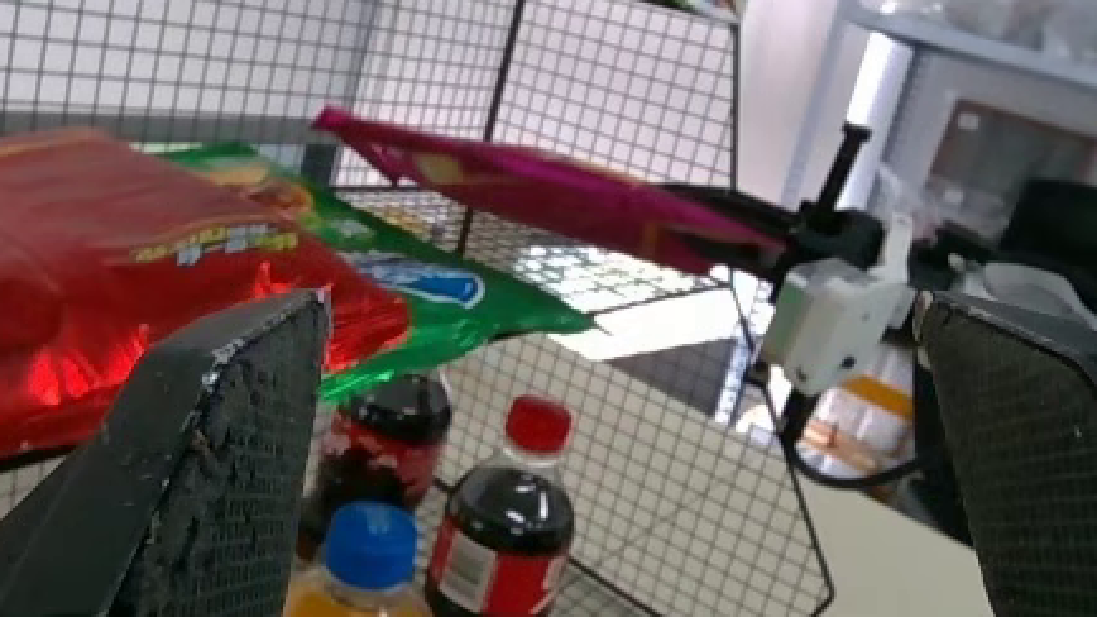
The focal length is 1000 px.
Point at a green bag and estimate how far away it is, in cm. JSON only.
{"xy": [468, 304], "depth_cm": 30.7}
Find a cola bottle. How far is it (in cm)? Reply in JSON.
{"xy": [501, 544], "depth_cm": 40.8}
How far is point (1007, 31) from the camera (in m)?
1.524
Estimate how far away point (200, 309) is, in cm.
22.0
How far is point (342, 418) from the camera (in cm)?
47.3
